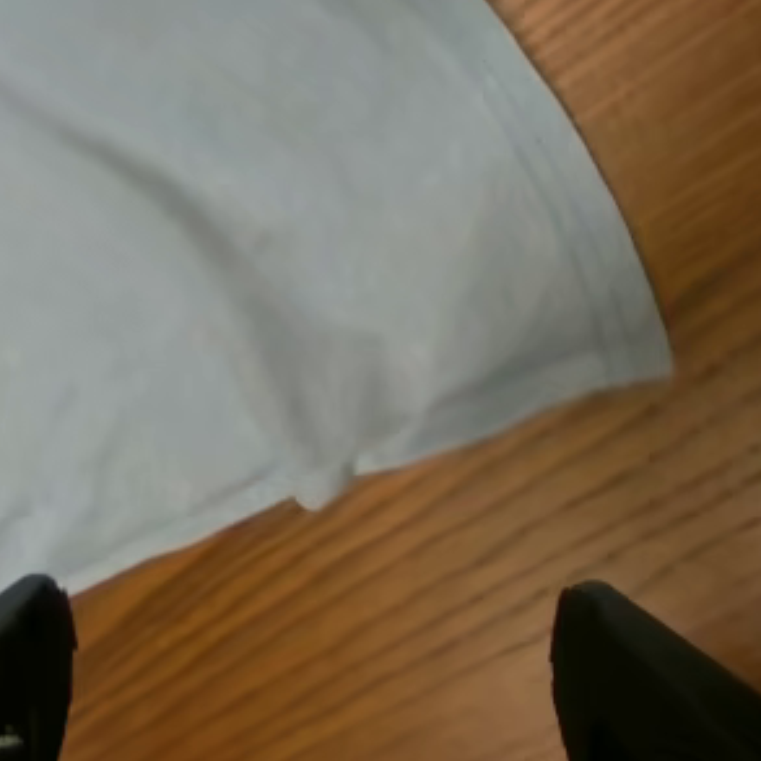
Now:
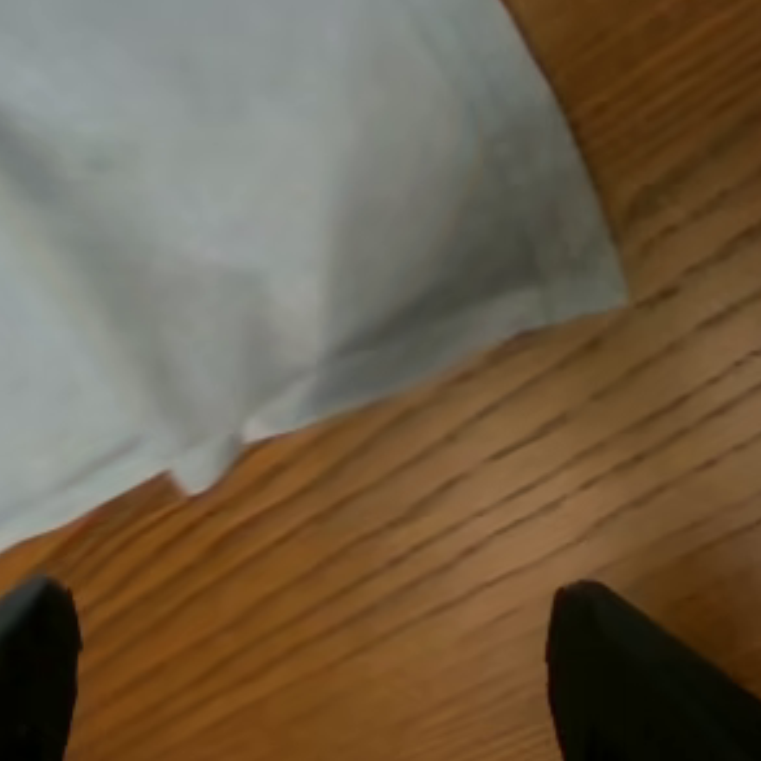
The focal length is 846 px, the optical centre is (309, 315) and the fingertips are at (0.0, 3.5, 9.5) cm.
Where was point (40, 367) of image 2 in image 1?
[196, 401]
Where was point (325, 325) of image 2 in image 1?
[431, 381]
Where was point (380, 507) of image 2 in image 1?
[465, 547]
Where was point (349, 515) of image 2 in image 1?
[438, 553]
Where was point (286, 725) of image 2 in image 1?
[367, 759]
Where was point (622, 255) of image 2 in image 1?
[671, 335]
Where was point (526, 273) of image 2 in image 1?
[593, 342]
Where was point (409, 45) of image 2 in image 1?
[510, 166]
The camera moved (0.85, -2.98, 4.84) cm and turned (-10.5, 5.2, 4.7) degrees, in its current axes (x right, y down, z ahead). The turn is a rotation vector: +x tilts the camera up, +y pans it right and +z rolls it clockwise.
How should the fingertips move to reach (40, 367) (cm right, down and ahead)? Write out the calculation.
Same point in image 1: (196, 401)
Lens distortion: small
Without the rotation = (196, 401) rotated by (10.5, -5.2, -4.7) degrees = (118, 258)
Parallax in y = 258 − 367 = -109 px
Pixels from centre = 258 − 315 = -57 px
Depth = (focal length × move down − pixels from centre × move ahead) ÷ parallax = (846 × (-2.98) − (-57) × 4.84) ÷ (-109) = (-2521.08 − (-275.88)) ÷ (-109) = -2245.2 ÷ (-109) = 20.6 cm
Right of the camera = (x − centre x) × depth ÷ focal length = (40 − 309) × 20.6 ÷ 846 = -6.6 cm
Down from the camera = (y − centre y) × depth ÷ focal length = (367 − 315) × 20.6 ÷ 846 = 1.3 cm
From the fingertips = (right, down, depth) − fingertips = (-6.6, 1.3, 20.6) − (0.0, 3.5, 9.5) = (-6.6, -2.2, 11.1) cm
Between the fingers? no
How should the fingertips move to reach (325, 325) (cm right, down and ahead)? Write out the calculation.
Same point in image 1: (431, 381)
Lens distortion: small
Without the rotation = (431, 381) rotated by (10.5, -5.2, -4.7) degrees = (352, 219)
Parallax in y = 219 − 325 = -106 px
Pixels from centre = 219 − 315 = -96 px
Depth = (focal length × move down − pixels from centre × move ahead) ÷ parallax = (846 × (-2.98) − (-96) × 4.84) ÷ (-106) = (-2521.08 − (-464.64)) ÷ (-106) = -2056.44 ÷ (-106) = 19.4 cm
Right of the camera = (x − centre x) × depth ÷ focal length = (325 − 309) × 19.4 ÷ 846 = 0.4 cm
Down from the camera = (y − centre y) × depth ÷ focal length = (325 − 315) × 19.4 ÷ 846 = 0.2 cm
From the fingertips = (right, down, depth) − fingertips = (0.4, 0.2, 19.4) − (0.0, 3.5, 9.5) = (0.4, -3.3, 9.9) cm
Between the fingers? no
